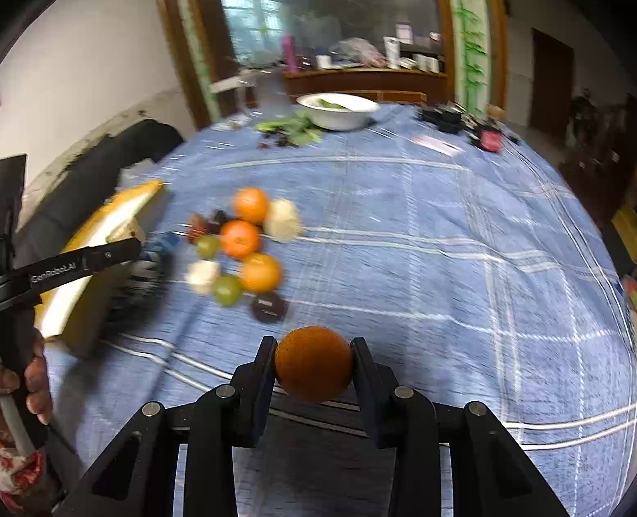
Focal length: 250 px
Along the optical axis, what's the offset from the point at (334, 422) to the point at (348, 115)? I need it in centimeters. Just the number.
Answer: 28.3
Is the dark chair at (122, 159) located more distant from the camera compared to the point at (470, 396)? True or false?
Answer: True
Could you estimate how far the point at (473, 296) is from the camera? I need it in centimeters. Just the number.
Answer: 17.0
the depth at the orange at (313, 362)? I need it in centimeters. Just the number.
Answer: 10.0
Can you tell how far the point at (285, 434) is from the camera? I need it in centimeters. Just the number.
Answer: 12.0
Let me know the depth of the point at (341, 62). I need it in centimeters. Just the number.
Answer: 97.9
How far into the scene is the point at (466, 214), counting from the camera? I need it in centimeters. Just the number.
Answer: 23.6
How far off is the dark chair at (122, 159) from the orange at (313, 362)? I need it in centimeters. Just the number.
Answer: 139.4
